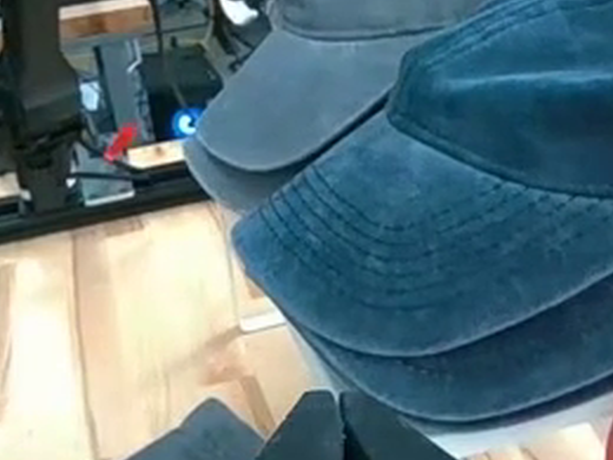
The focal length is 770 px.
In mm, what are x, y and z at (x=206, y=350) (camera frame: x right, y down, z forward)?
(-78, 93, 583)

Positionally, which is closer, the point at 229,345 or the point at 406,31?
the point at 406,31

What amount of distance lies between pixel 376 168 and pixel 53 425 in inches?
13.94

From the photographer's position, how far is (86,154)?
34.10 inches

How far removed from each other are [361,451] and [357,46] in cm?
27.3

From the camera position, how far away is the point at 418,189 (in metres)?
0.260

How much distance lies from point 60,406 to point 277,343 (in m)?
0.167

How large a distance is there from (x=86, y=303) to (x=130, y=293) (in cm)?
3.9

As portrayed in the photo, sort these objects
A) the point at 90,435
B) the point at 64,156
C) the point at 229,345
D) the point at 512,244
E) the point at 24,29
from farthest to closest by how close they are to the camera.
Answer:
the point at 64,156
the point at 24,29
the point at 229,345
the point at 90,435
the point at 512,244

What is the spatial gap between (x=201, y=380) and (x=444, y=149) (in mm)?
340

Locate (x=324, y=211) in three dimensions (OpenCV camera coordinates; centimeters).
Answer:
(0.6, -0.6, 26.6)

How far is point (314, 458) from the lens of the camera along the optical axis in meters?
0.080

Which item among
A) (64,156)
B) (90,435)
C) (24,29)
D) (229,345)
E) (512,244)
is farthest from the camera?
(64,156)

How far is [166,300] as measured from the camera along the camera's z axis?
65.0 cm

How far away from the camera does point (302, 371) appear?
0.551 meters

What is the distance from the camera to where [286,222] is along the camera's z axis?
271mm

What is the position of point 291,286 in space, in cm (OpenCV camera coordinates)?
(-0.5, 1.9, 25.6)

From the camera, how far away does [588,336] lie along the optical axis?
10.09 inches

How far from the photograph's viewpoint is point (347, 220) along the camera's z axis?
0.261 metres

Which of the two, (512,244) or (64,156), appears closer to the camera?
(512,244)

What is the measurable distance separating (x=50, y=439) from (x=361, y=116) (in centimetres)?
33.0

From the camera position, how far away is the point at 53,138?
75.5 cm
